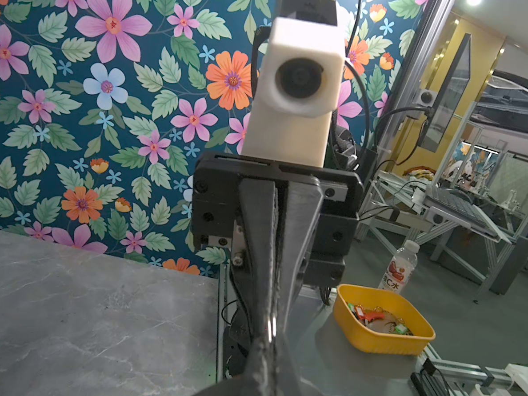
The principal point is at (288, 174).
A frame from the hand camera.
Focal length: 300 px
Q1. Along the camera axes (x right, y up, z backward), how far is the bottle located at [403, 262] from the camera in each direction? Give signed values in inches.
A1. (15.4, -8.9, -35.1)

